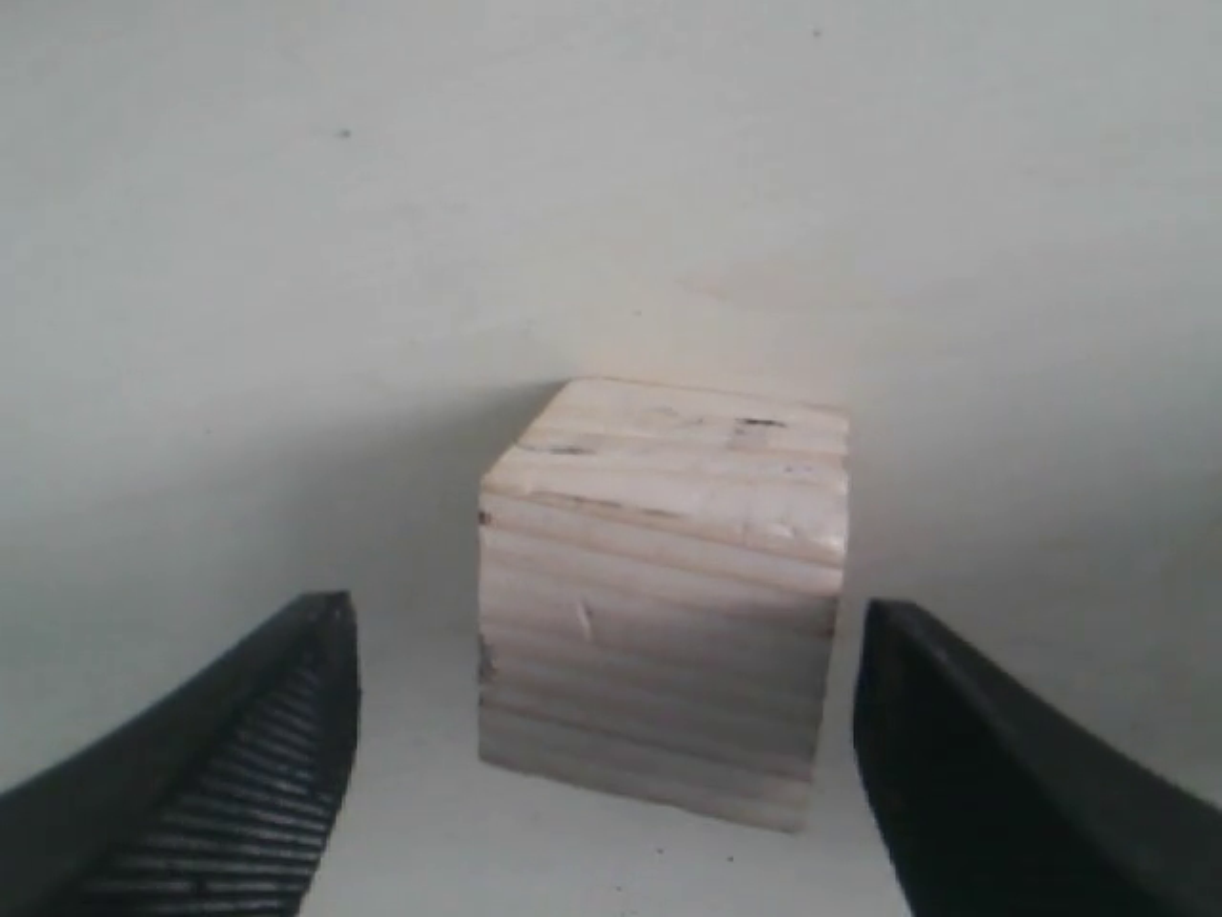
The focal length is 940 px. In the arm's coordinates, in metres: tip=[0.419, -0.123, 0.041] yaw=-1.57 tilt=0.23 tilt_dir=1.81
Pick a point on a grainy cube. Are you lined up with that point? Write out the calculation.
Grainy cube: pixel (659, 604)
Where the gripper would land: (640, 608)
Error right in the image ≈ 0.003 m
Error up in the image ≈ 0.000 m
Image right, in the arm's axes = (cos(yaw), sin(yaw)) = (cos(-1.57), sin(-1.57)) = (0.001, -1.000)
Image up, in the arm's axes = (-sin(yaw), cos(yaw)) = (1.000, 0.001)
Move = error right × image right + error up × image up = 0.003 × (0.001, -1.000) + 0.000 × (1.000, 0.001) = (0.000, -0.003) m
Target = tip + move = (0.419, -0.123) + (0.000, -0.003) = (0.419, -0.126) m
Distance to move = √(0.000² + (-0.003)²) = 0.003 m
Lined up (within 0.02 m)? 0.003 < 0.02, so yes
